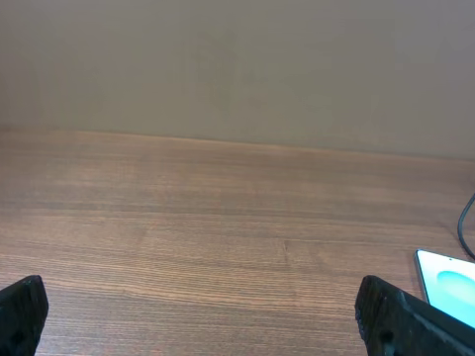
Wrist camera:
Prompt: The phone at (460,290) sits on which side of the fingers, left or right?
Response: Should be right.

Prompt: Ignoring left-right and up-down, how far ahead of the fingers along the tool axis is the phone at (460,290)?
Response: About 16.8 centimeters along the axis.

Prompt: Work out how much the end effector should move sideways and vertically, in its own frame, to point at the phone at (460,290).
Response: It's 25.8 centimeters right and 16.9 centimeters down.

